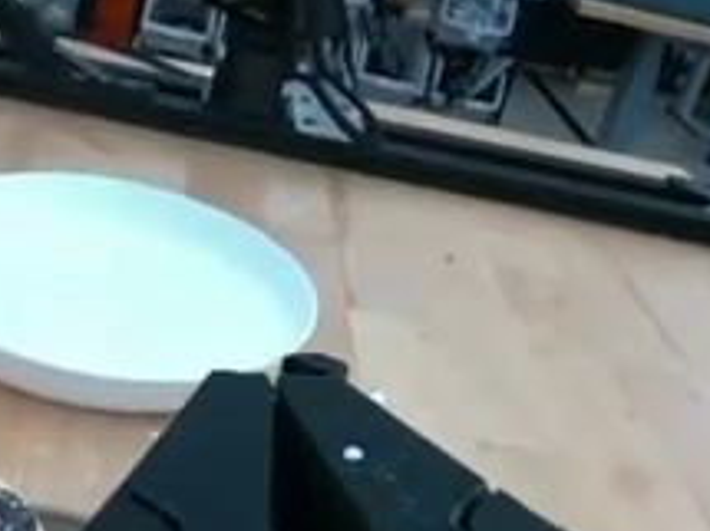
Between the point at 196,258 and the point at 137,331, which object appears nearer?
the point at 137,331

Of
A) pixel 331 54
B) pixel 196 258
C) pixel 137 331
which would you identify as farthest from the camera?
pixel 331 54

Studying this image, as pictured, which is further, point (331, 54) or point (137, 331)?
point (331, 54)

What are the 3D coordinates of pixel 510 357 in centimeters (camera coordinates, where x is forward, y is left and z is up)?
(54.3, -7.2, -4.4)

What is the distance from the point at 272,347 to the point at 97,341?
0.243 feet

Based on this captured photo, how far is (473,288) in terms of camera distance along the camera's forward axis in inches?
23.95

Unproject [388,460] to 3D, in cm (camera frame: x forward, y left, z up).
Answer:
(8.3, -0.2, -1.5)

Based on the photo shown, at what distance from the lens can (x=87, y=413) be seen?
399mm

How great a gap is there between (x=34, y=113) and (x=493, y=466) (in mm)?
392

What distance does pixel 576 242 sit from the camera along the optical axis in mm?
718

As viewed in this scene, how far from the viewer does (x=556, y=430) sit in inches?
19.33

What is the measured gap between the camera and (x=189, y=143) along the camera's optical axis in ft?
2.292

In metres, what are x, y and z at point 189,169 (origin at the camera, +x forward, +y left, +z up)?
(0.656, 0.104, 0.060)

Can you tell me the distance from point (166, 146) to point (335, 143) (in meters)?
0.116

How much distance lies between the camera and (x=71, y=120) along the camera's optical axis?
68.1 centimetres

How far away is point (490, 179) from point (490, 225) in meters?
0.053

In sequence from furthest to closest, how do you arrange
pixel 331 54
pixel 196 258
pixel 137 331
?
1. pixel 331 54
2. pixel 196 258
3. pixel 137 331

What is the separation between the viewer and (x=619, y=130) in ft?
8.801

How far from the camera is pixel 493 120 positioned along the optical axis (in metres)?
2.370

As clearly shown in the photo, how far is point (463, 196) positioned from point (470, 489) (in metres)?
0.669

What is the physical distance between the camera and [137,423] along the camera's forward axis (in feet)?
1.317

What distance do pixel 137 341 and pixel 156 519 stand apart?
37.9 centimetres
